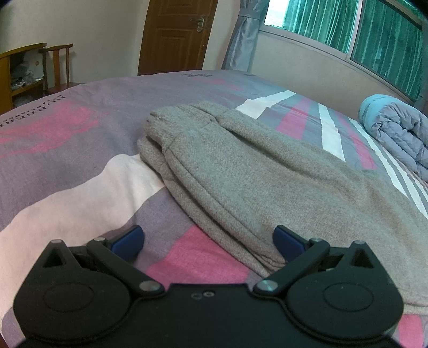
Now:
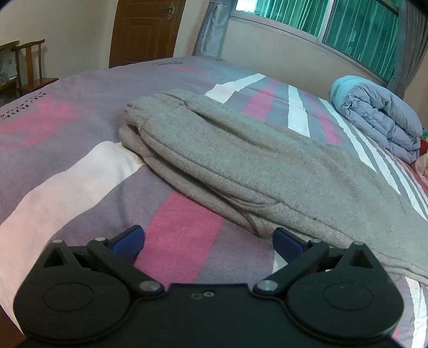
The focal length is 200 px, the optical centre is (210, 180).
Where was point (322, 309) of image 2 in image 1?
on the gripper
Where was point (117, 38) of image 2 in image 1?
[146, 48]
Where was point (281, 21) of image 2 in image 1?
[309, 36]
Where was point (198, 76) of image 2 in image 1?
[229, 89]
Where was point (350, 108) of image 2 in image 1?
[380, 129]
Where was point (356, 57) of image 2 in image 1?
[383, 74]
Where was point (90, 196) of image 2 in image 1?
[96, 222]
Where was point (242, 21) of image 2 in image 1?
[272, 35]
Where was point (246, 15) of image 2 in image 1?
[275, 30]
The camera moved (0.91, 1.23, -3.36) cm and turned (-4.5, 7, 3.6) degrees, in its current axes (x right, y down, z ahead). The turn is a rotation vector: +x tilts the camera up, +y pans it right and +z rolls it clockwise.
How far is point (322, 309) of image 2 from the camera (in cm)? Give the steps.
In image 1: it moves with the camera, so can't triangulate
Depth by eye ≈ 4.3 cm
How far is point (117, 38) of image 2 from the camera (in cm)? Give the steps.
In image 1: (146, 48)
Lens distortion: too large to triangulate
Depth by eye ≈ 155.4 cm
